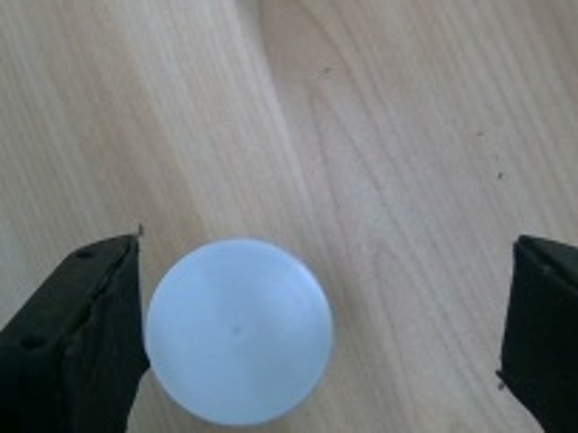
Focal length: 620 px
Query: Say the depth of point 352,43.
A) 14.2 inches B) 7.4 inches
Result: B
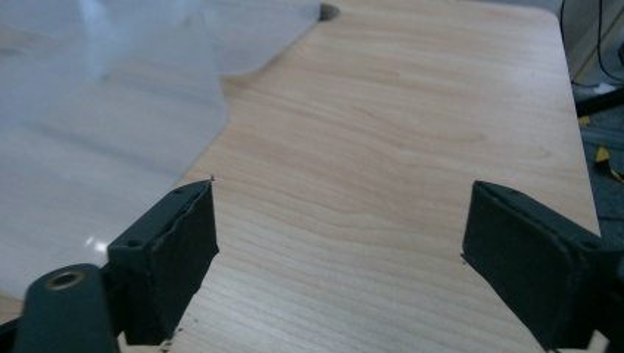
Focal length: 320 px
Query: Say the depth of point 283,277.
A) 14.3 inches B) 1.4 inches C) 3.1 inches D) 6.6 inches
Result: D
